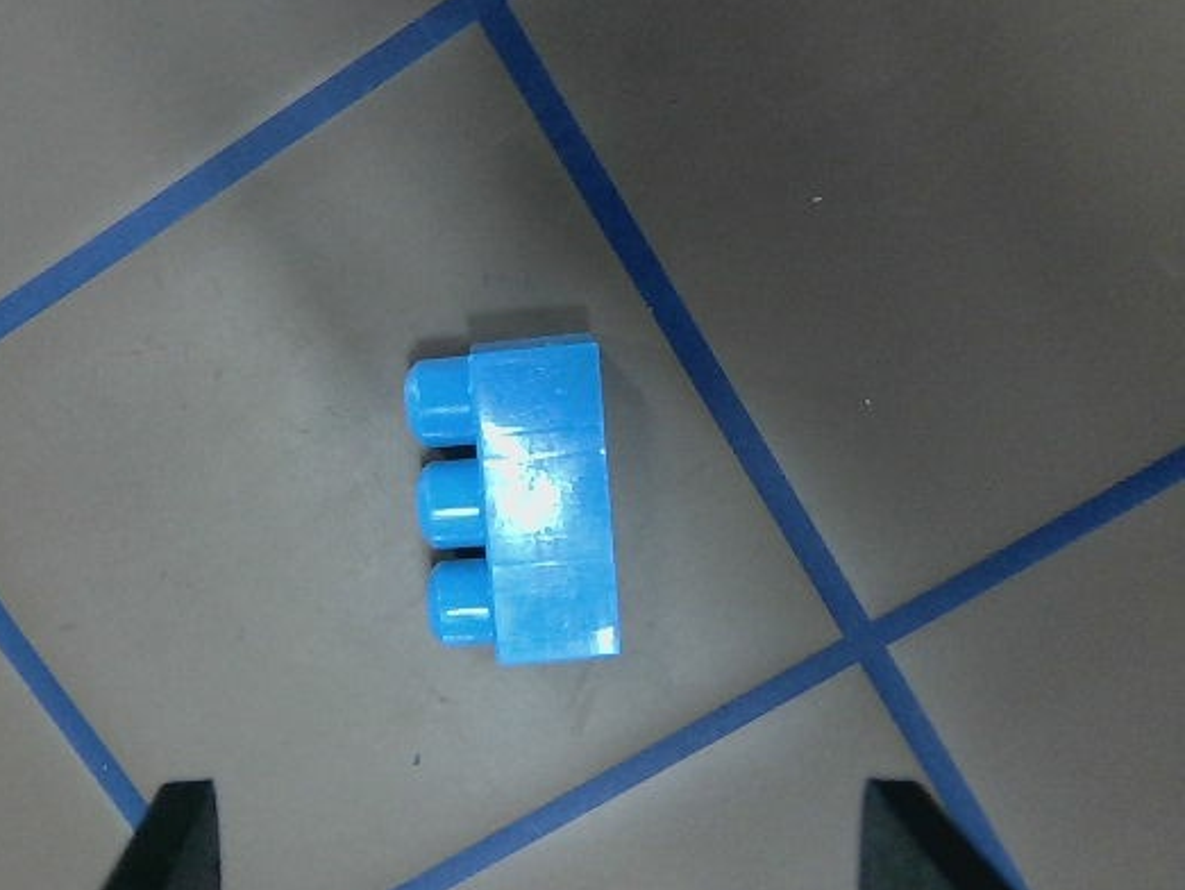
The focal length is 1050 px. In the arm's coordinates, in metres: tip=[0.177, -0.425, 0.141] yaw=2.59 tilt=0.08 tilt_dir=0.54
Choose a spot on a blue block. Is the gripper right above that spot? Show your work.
Blue block: at (520, 400)
Spot straight below the gripper: (527, 556)
Error right in the picture ≈ -0.002 m
Error up in the picture ≈ 0.042 m
Picture right, in the arm's axes = (cos(yaw), sin(yaw)) = (cos(2.59), sin(2.59)) = (-0.852, 0.524)
Picture up, in the arm's axes = (-sin(yaw), cos(yaw)) = (-0.524, -0.852)
Move = error right · picture right + error up · picture up = -0.002 · (-0.852, 0.524) + 0.042 · (-0.524, -0.852) = (-0.020, -0.037) m
New position = tip + move = (0.177, -0.425) + (-0.020, -0.037) = (0.157, -0.462) m
Distance to move = √((-0.020)² + (-0.037)²) = 0.042 m
Lined up (within 0.02 m)? 0.042 ≥ 0.02, so no
